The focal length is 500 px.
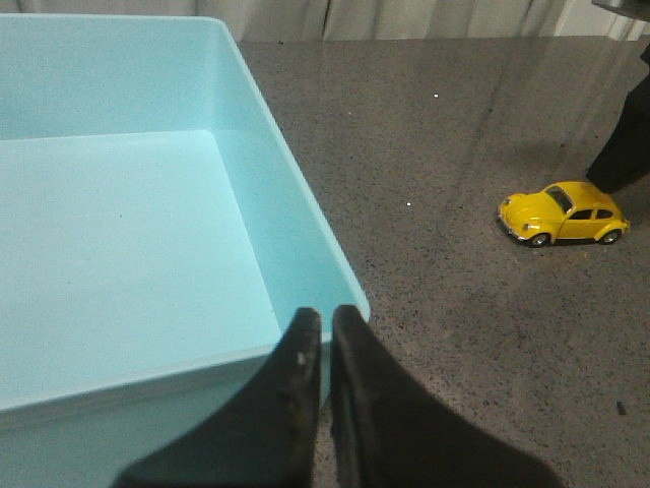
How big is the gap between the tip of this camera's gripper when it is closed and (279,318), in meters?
0.196

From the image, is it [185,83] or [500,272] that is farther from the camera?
[185,83]

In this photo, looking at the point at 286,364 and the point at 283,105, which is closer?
the point at 286,364

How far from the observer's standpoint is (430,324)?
340 millimetres

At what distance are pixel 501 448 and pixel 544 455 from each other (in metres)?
0.262

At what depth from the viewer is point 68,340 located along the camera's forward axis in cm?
28.7

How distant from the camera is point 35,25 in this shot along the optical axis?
0.362 meters

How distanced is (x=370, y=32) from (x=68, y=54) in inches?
17.11

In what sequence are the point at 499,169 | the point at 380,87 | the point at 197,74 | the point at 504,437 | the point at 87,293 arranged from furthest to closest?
the point at 380,87, the point at 499,169, the point at 197,74, the point at 87,293, the point at 504,437

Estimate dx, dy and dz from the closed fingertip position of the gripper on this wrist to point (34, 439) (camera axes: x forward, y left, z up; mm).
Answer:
(61, 102, -43)

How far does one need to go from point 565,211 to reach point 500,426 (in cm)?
19.6

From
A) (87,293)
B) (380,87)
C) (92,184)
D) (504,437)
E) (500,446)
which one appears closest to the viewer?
(500,446)

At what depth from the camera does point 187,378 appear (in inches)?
7.00

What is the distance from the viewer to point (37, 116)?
405mm

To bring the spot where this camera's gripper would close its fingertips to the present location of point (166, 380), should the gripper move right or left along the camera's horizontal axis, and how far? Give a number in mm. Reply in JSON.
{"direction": "left", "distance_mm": 55}

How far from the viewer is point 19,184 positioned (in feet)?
1.231

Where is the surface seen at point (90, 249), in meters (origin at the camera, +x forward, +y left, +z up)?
(0.339, 0.158, -0.017)

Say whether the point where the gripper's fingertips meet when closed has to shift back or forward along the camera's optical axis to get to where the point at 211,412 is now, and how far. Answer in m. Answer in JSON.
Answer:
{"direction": "forward", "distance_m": 0.089}

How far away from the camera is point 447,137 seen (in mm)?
539

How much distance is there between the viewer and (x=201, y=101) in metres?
0.440

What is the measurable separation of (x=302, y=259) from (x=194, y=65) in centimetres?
23.6

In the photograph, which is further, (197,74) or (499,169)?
(499,169)

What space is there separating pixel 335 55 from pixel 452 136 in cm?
20.7

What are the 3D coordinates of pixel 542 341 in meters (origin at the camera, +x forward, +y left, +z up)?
(0.344, -0.148, -0.080)

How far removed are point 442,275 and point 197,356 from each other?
188 millimetres

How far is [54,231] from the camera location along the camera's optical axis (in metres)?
0.347

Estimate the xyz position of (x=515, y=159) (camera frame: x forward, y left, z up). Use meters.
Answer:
(0.526, -0.198, 0.068)
